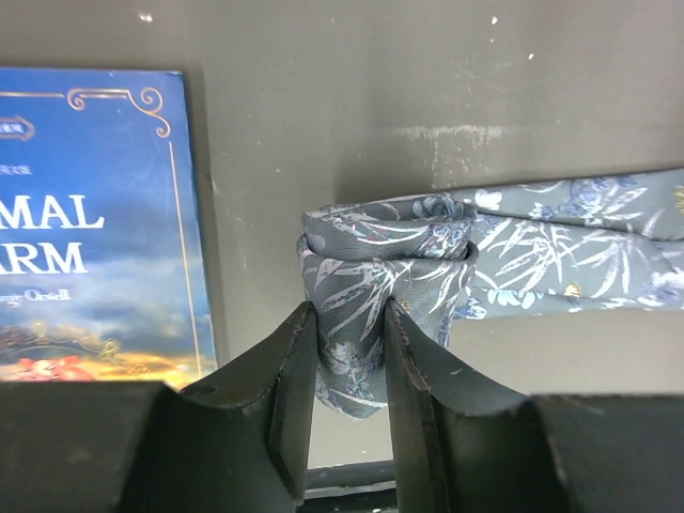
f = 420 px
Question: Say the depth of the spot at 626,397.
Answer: 3.3 cm.

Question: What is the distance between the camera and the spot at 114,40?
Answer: 14.9 cm.

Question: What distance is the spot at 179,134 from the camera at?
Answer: 15.4 cm.

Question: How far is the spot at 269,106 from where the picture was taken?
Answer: 16.3 cm.

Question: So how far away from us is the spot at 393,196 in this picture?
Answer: 18.3 cm.

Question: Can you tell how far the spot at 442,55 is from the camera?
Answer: 16.4 cm.

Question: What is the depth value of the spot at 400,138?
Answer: 17.4 cm.

